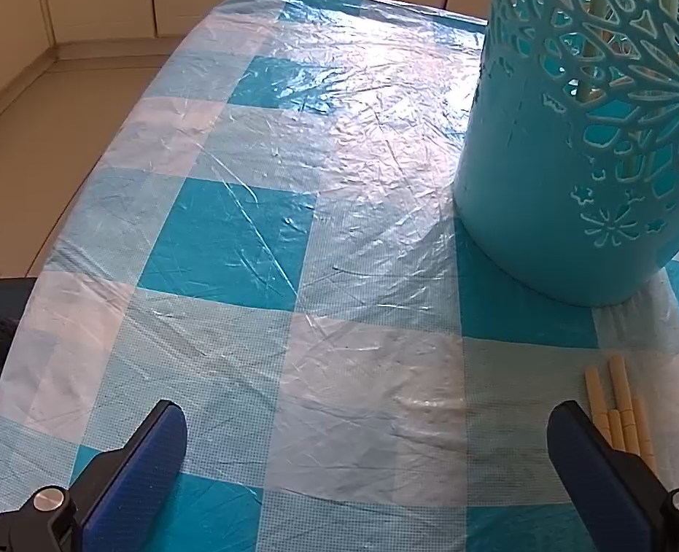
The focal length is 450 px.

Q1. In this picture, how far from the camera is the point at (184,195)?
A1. It's roughly 17.1 centimetres from the lens.

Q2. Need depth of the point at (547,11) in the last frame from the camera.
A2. I'd say 9.3 centimetres.

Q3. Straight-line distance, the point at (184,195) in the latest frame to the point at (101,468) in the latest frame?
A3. About 11.7 centimetres apart.

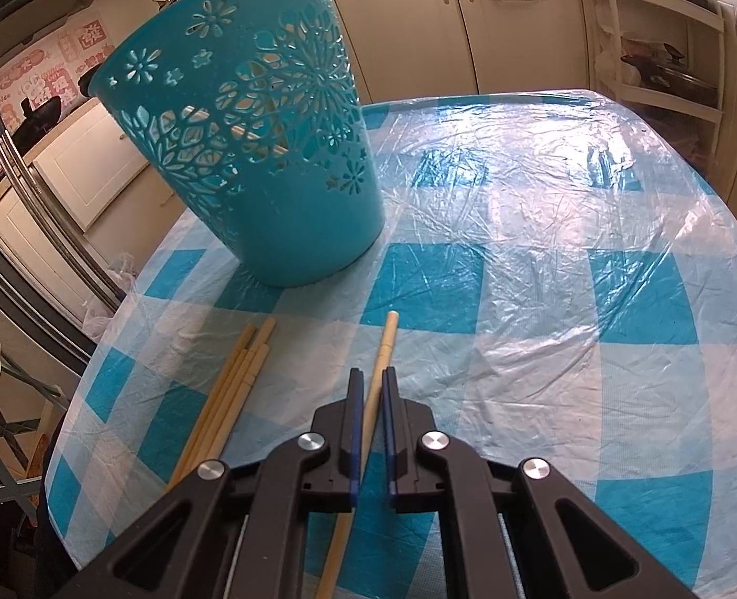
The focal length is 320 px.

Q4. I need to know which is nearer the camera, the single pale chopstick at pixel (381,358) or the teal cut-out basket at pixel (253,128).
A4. I'd say the teal cut-out basket.

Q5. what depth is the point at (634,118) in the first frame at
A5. Estimated at 9.1 centimetres.

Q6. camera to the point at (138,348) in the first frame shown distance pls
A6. I'd estimate 13.0 centimetres.

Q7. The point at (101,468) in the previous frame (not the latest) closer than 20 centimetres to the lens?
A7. yes

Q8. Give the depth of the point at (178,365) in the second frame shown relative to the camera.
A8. It's about 17.6 centimetres away.

